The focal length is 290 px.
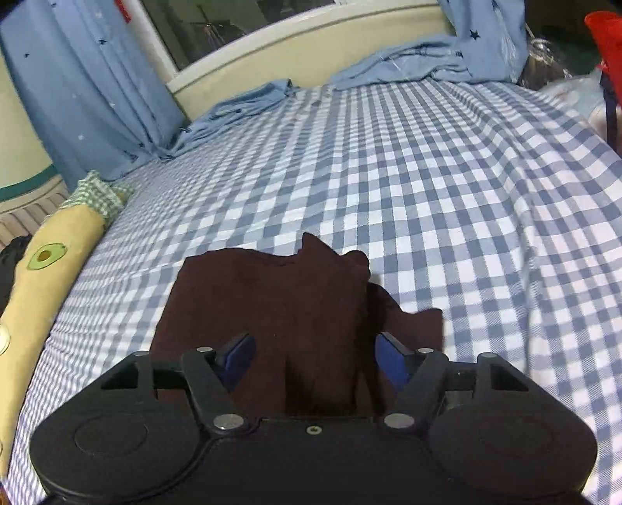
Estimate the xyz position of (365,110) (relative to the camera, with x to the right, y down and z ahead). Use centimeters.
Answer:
(12.0, -37.8, 61.6)

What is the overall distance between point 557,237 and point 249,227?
0.415m

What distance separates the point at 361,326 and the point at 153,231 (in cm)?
55.5

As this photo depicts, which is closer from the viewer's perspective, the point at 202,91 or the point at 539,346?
the point at 539,346

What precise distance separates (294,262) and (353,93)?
2.249ft

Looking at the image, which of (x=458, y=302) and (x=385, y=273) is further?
(x=385, y=273)

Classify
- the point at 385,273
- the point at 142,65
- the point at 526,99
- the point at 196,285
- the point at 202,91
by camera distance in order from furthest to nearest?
the point at 202,91 > the point at 142,65 > the point at 526,99 > the point at 196,285 > the point at 385,273

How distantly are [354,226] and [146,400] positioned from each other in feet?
1.038

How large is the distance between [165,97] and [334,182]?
3.280 ft

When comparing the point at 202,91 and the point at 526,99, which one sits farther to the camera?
the point at 202,91

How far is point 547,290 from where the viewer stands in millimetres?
201

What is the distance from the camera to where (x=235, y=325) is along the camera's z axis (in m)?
0.285

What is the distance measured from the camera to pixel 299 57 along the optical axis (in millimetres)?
897

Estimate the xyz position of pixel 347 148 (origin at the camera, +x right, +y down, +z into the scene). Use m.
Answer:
(0.059, -0.217, 0.499)

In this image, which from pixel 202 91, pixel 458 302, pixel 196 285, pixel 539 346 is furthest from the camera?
pixel 202 91

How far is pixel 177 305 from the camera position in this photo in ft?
1.037

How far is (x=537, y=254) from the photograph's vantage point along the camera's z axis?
22.3cm

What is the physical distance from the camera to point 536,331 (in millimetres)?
180

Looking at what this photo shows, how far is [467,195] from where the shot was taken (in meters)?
0.316

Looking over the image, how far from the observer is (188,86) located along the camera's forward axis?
3.209ft

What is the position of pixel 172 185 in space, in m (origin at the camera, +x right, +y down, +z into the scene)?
(-0.426, -0.244, 0.765)

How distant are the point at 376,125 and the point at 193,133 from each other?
32.40 inches

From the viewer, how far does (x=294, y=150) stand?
577 mm
